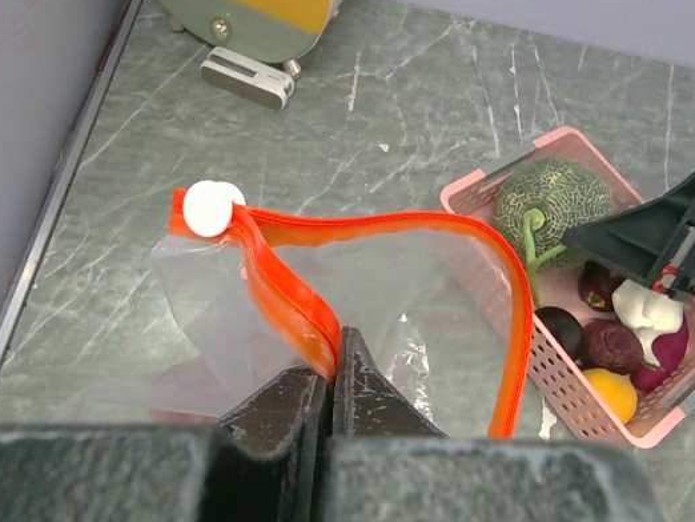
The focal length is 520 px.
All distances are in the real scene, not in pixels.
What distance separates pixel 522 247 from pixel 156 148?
0.402 m

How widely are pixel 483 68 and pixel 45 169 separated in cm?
56.0

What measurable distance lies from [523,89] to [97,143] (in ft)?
1.791

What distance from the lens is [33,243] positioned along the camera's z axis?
525mm

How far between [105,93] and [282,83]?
0.658ft

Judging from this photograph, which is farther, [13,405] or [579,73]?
[579,73]

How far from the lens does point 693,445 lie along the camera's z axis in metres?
0.525

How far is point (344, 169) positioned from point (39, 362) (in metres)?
0.361

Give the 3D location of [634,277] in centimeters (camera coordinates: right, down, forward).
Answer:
(21.0, 1.2, 37.3)

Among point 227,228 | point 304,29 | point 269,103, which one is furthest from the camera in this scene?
point 269,103

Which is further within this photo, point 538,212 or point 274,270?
point 538,212

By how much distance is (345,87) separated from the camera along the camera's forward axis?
663 millimetres

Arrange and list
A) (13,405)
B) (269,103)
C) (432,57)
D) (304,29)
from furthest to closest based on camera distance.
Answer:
(432,57), (269,103), (304,29), (13,405)

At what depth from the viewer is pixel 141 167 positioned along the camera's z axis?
22.18 inches

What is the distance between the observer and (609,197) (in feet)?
1.643

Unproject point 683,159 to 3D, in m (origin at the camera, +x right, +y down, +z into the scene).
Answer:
(0.472, -0.143, 0.714)

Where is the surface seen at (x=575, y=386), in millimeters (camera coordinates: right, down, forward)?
(209, 115, 466)

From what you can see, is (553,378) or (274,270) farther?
(553,378)

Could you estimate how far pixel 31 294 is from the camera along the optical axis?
48.6 cm

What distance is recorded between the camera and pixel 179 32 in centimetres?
65.5

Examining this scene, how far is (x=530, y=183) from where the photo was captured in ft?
1.673

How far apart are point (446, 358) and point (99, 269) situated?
35.1 centimetres

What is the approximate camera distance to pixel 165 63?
63.1cm
